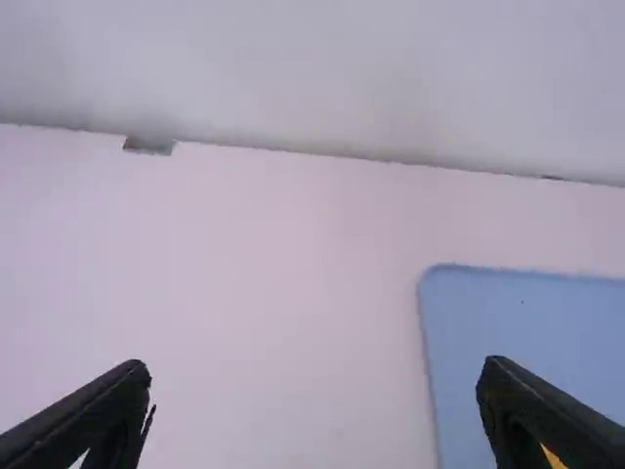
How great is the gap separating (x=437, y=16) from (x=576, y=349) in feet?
1.235

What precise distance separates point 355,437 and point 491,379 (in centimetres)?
27.5

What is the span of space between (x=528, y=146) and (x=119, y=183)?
0.539 metres

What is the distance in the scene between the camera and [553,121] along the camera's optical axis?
1.599 feet

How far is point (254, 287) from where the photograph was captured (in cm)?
40.3

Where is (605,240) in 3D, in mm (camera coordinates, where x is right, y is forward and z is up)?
(377, 489, -2)

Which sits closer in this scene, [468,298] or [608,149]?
[468,298]

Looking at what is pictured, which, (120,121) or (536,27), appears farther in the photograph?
(120,121)

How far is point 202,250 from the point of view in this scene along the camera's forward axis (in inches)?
16.64

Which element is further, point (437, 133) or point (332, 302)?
point (437, 133)

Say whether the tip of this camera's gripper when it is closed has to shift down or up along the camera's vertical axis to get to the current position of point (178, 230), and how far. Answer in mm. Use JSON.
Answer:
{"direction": "up", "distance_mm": 45}

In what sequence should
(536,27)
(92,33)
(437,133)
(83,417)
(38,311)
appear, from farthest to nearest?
1. (437,133)
2. (92,33)
3. (536,27)
4. (38,311)
5. (83,417)

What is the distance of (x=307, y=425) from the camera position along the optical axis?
1.080ft

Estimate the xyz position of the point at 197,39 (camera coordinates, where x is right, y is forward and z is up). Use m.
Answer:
(-0.132, 0.432, 0.227)

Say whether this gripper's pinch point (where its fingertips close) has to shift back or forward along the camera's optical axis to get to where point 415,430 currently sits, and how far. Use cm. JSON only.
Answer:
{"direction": "forward", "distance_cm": 23.9}

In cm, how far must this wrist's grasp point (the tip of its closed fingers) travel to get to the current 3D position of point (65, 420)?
5.3

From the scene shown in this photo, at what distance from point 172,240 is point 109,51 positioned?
24.1cm

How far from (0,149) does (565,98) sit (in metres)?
0.707

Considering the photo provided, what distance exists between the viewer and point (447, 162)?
0.552m

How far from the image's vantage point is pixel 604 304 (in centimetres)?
43.0

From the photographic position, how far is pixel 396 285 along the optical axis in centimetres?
42.0

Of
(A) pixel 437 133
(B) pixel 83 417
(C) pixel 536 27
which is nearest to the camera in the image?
(B) pixel 83 417

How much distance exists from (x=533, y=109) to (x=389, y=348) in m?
0.350

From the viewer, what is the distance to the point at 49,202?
441mm

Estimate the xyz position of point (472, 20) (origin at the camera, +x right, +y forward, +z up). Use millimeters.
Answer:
(166, 398, 230)

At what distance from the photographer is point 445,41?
1.367 feet

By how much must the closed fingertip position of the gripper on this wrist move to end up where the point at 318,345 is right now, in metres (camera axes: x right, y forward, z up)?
(0.004, 0.278, -0.068)
